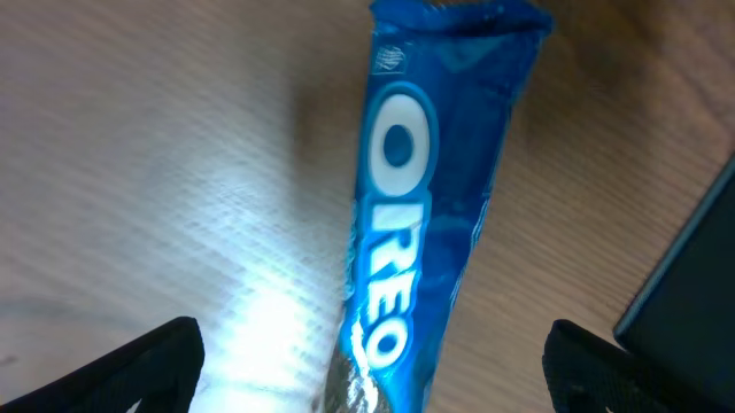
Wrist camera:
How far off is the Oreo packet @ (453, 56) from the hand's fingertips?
3.1 inches
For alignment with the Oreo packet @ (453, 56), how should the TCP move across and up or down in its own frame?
0.9 inches right and 2.5 inches up
